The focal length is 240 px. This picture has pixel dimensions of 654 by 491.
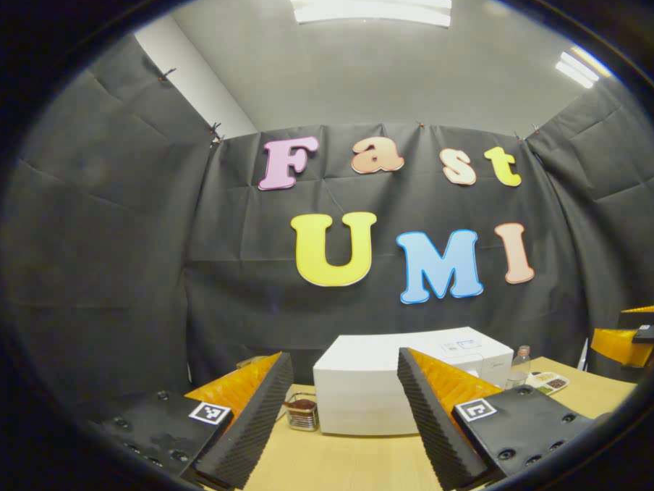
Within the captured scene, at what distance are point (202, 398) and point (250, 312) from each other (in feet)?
2.85

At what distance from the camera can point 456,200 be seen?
959mm

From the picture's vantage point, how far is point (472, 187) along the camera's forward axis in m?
0.98

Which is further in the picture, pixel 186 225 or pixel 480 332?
pixel 186 225

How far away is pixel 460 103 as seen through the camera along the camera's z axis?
5.555 ft

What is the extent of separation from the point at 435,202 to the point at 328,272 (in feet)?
2.00

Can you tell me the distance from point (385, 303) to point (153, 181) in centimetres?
109.3

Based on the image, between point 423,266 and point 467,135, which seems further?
point 467,135

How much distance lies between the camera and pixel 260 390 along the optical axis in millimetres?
91

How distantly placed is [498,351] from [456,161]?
111.3 centimetres

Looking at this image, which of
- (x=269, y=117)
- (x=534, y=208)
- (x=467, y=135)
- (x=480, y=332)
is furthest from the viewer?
(x=269, y=117)

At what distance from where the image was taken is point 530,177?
0.93 meters

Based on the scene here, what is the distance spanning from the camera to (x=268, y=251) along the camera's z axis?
3.088 ft

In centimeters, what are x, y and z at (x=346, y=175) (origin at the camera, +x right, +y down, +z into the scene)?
(9.4, -39.0, 108.3)

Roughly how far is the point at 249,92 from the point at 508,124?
2.97m

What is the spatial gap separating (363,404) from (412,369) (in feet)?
1.31

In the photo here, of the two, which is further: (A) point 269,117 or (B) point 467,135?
(A) point 269,117

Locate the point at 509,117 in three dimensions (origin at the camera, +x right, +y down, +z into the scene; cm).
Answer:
(197.3, -164.3, 154.7)

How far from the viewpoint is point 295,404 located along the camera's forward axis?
458 mm

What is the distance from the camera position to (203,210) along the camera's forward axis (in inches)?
38.71

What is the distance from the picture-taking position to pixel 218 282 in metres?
0.90

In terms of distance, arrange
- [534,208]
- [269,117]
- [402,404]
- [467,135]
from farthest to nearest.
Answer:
[269,117], [467,135], [534,208], [402,404]

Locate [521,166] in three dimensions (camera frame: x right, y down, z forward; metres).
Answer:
(1.196, -0.578, 0.975)
